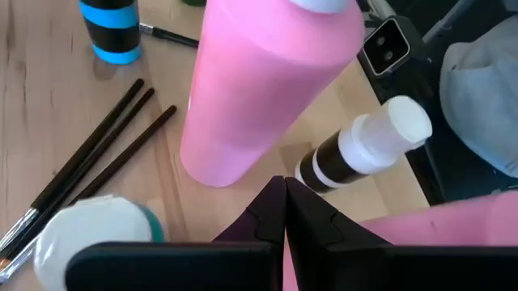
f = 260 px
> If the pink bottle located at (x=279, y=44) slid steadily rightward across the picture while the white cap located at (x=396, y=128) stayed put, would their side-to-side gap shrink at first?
yes
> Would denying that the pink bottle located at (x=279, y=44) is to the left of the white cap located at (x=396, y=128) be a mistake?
yes
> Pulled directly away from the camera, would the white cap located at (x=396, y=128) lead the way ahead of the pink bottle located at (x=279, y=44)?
yes
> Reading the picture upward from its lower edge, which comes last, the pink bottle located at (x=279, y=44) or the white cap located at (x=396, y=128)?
the pink bottle
